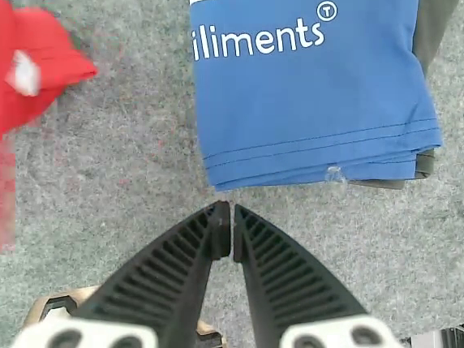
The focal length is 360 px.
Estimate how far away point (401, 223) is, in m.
0.298
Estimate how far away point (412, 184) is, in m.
0.295
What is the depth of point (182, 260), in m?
0.104
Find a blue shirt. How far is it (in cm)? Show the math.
Location: (302, 65)
Edge pixels: (195, 75), (418, 61)
Size in the image = sqrt((418 - 195)^2 + (75 - 61)^2) = 223 px
Actual size: about 14.0 cm
Distance = focal length * actual size / size in the image = 360 * 14.0 / 223 = 22.6 cm
